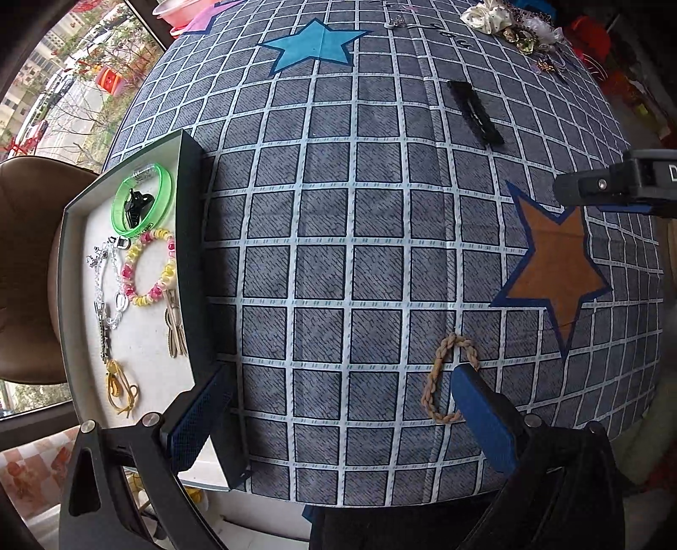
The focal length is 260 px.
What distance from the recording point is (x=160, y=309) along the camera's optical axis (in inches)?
7.08

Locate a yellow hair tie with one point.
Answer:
(120, 391)

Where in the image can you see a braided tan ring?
[440,380]

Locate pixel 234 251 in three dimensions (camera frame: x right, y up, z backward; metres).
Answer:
(-0.080, 0.028, -0.183)

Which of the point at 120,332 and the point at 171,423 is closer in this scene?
the point at 171,423

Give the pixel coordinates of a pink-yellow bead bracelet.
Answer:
[149,266]

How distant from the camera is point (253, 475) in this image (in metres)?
0.171

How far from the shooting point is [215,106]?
19.5cm

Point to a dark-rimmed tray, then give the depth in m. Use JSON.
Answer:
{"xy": [189, 236], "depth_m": 0.168}

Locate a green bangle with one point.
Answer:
(163, 198)

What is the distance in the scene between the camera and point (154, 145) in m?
0.162

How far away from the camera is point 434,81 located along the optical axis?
0.179m

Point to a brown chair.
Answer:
[21, 270]

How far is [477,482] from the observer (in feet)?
0.515

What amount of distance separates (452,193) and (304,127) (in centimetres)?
13.0

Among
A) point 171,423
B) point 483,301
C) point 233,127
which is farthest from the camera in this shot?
point 233,127

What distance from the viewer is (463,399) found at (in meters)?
0.090

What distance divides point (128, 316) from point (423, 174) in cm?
28.0

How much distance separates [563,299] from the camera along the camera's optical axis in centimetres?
16.3

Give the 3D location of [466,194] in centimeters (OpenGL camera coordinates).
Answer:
(9.5, 7.2, -17.3)

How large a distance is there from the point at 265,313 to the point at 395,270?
9.4 cm

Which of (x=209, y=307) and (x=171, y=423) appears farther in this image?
(x=209, y=307)

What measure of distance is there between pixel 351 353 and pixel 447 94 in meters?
0.243
